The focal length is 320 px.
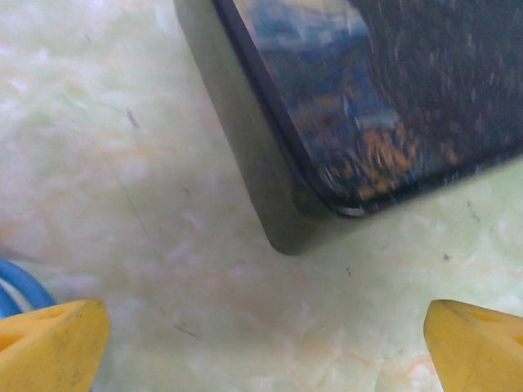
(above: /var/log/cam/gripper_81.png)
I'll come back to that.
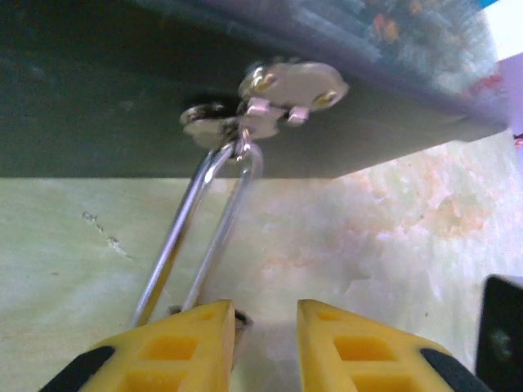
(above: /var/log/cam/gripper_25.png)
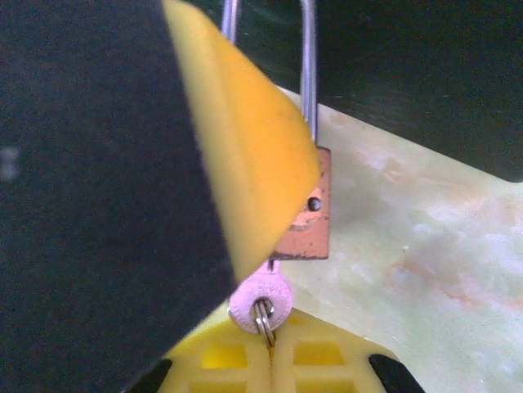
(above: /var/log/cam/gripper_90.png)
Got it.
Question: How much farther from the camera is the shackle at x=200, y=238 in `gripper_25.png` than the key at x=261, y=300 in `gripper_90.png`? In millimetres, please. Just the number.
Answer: 52

